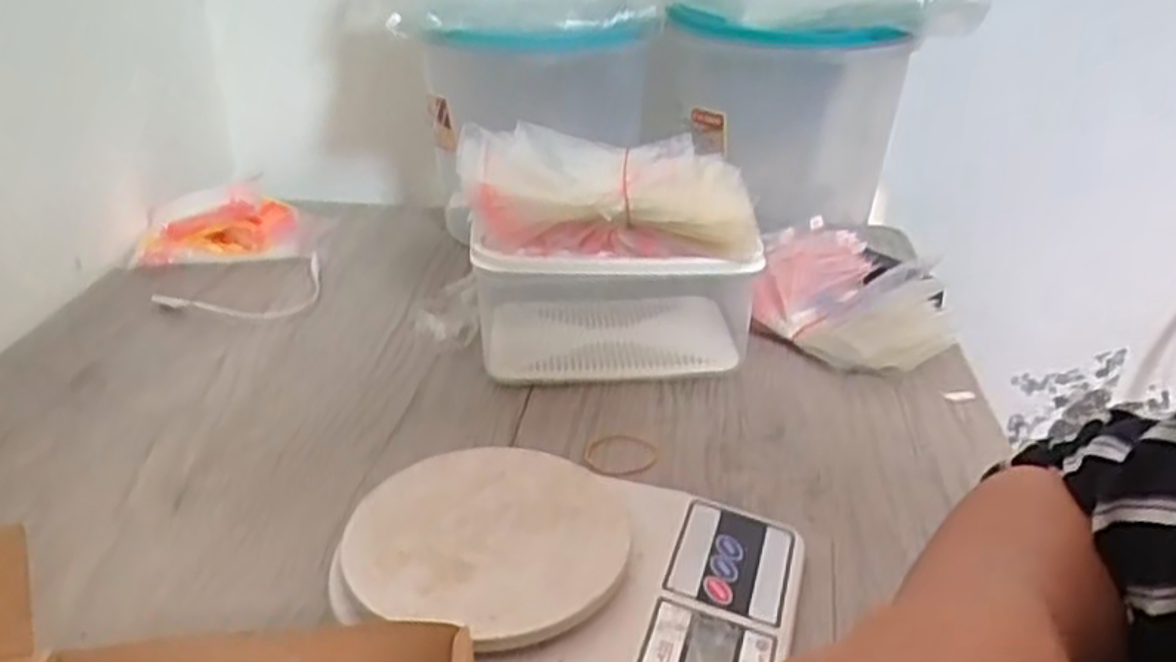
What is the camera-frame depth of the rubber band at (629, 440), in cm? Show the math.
Opposite edges: (582, 455), (660, 455)
True size across the line of sight: about 4.7 cm
Size in the image = 660 - 582 = 78 px
Focal length: about 930 px
Depth = focal length * true size / size in the image = 930 * 4.7 / 78 = 56.0 cm
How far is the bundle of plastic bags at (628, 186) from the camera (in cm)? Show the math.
Opposite edges: (461, 186), (749, 195)
True size across the line of sight: about 18.6 cm
Size in the image = sqrt((749 - 461)^2 + (195 - 186)^2) = 288 px
Depth = focal length * true size / size in the image = 930 * 18.6 / 288 = 60.1 cm
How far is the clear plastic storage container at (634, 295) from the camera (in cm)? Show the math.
Opposite edges: (476, 301), (750, 332)
True size across the line of sight: about 19.4 cm
Size in the image = sqrt((750 - 476)^2 + (332 - 301)^2) = 276 px
Depth = focal length * true size / size in the image = 930 * 19.4 / 276 = 65.4 cm
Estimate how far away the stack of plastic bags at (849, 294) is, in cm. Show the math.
Opposite edges: (753, 317), (949, 319)
True size across the line of sight: about 14.4 cm
Size in the image = sqrt((949 - 753)^2 + (319 - 317)^2) = 196 px
Depth = focal length * true size / size in the image = 930 * 14.4 / 196 = 68.3 cm
